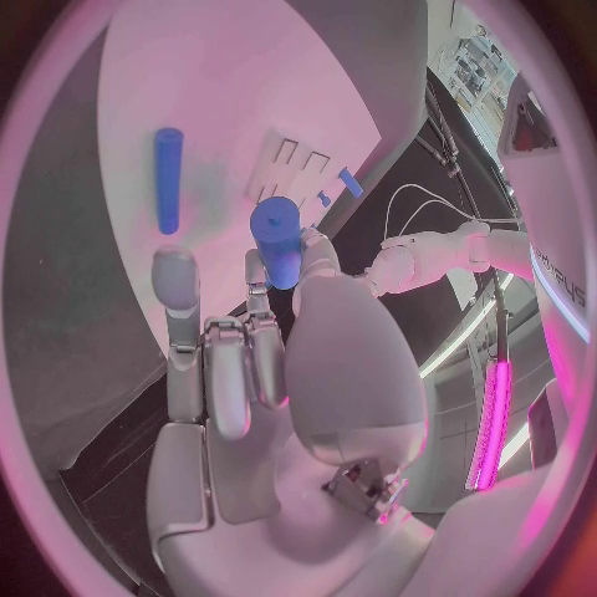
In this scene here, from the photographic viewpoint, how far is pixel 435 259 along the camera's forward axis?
1.003 ft

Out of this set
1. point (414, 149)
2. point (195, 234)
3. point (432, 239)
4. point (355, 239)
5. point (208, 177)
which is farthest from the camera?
point (355, 239)

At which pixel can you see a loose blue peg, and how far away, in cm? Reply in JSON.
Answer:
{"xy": [168, 178], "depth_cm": 6.0}

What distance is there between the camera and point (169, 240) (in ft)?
0.346

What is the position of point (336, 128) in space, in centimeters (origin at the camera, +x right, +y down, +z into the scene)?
(4.8, -14.8, 14.4)

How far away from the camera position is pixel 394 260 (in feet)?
1.059

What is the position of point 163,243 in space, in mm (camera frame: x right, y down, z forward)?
(-96, -33, 102)

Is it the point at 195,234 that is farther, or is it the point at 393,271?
the point at 393,271

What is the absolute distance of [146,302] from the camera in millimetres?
125

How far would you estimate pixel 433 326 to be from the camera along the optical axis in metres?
0.926

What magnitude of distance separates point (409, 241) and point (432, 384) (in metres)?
3.181

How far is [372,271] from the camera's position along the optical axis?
1.106 feet

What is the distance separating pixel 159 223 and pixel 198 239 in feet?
0.180

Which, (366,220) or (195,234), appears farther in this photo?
(366,220)

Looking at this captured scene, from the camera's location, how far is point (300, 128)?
4.52 inches

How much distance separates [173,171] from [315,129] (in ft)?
0.424

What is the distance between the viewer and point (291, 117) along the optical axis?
0.100 metres

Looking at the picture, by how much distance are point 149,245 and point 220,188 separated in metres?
0.062
